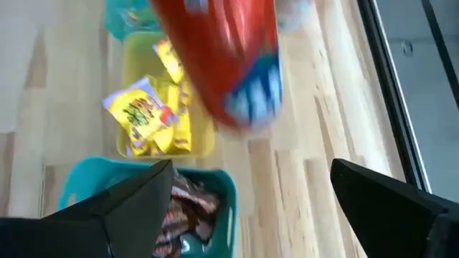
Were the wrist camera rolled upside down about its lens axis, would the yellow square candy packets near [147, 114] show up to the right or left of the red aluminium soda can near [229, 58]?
Right
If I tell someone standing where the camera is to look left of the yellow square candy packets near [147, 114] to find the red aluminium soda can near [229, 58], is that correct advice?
No
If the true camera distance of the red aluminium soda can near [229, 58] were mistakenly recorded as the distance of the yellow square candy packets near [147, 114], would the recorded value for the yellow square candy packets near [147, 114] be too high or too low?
Too low
